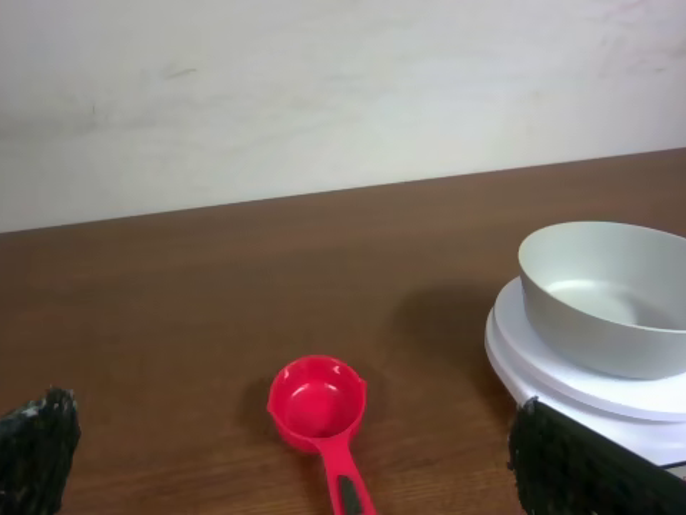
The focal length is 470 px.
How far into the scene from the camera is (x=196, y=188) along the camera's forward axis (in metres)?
0.593

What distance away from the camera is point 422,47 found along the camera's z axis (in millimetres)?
567

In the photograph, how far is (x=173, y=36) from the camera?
1.645 ft

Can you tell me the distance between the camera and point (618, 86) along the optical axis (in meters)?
0.646

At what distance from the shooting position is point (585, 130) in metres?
0.670

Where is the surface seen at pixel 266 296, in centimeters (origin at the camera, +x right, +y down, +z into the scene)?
(-7.0, 3.5, 41.4)

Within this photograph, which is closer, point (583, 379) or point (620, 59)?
point (583, 379)

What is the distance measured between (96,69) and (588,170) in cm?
63.0

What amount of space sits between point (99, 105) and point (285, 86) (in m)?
0.220

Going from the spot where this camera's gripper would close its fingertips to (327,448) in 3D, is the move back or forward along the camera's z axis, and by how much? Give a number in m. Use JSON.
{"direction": "forward", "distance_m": 0.163}

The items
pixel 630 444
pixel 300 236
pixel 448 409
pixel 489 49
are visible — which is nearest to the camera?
pixel 630 444

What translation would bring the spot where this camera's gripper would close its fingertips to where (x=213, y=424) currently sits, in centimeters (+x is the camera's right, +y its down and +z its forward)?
(-7.5, 7.5, 20.1)

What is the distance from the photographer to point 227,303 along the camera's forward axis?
1.336 ft

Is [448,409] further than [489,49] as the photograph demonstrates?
No

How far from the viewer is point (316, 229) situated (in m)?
0.525

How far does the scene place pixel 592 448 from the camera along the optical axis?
77mm

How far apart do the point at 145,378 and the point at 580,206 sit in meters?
0.495

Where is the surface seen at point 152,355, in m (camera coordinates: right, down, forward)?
(-0.150, 0.077, 0.352)

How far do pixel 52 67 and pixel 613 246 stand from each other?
572 mm

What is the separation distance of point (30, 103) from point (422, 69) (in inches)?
18.30

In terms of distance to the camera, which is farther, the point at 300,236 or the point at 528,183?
the point at 528,183

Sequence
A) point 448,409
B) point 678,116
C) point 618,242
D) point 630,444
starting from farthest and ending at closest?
1. point 678,116
2. point 618,242
3. point 448,409
4. point 630,444

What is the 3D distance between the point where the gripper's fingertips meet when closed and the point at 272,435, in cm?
21.1

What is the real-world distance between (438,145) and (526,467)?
582mm

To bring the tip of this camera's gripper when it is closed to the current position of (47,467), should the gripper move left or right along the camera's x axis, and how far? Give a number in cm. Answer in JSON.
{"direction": "left", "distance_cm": 4.6}

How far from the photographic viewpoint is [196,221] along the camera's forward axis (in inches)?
21.84

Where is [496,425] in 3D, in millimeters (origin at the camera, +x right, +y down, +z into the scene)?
(94, 104, 295)
